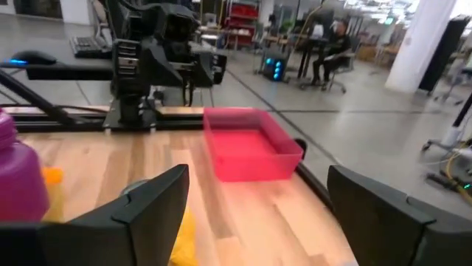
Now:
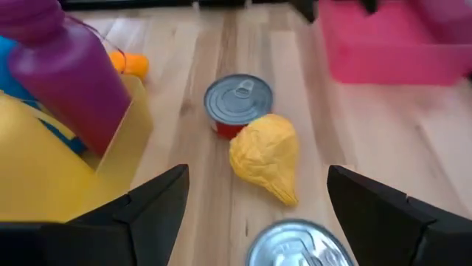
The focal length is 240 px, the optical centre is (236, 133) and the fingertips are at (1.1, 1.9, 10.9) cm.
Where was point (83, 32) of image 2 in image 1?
[24, 150]
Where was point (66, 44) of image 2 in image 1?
[8, 158]
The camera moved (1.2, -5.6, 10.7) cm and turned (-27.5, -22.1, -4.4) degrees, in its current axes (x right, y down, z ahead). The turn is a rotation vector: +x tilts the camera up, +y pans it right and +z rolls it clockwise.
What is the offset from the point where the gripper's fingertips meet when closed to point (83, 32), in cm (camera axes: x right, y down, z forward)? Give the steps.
In image 1: (24, 150)
Lens distortion: small
Corrected for the turn = (24, 150) rotated by (27.5, 22.1, 4.4) degrees = (145, 26)
Disparity in x = 145 − 83 = 62 px
Pixels from centre = 145 − 236 = -91 px
Depth = (focal length × move right − pixels from centre × move ahead) / disparity = (240 × 1.2 − (-91) × 10.7) / 62 = (288 − (-973.7)) / 62 = 1261.7 / 62 = 20.4 cm
Right of the camera = (x − centre x) × depth / focal length = (83 − 236) × 20.4 / 240 = -13.0 cm
Down from the camera = (y − centre y) × depth / focal length = (32 − 133) × 20.4 / 240 = -8.6 cm
From the fingertips = (right, down, depth) − fingertips = (-13.0, -8.6, 20.4) − (1.1, 1.9, 10.9) = (-14.1, -10.5, 9.5) cm
Between the fingers? no
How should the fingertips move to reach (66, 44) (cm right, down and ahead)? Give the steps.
In image 1: (8, 158)
Lens distortion: small
Corrected for the turn = (8, 158) rotated by (27.5, 22.1, 4.4) degrees = (136, 33)
Disparity in x = 136 − 66 = 70 px
Pixels from centre = 136 − 236 = -100 px
Depth = (focal length × move right − pixels from centre × move ahead) / disparity = (240 × 1.2 − (-100) × 10.7) / 70 = (288 − (-1070)) / 70 = 1358 / 70 = 19.4 cm
Right of the camera ≈ -13.9 cm
Down from the camera ≈ -7.3 cm
From the fingertips = (right, down, depth) − fingertips = (-13.9, -7.3, 19.4) − (1.1, 1.9, 10.9) = (-15.0, -9.2, 8.5) cm
Between the fingers? no
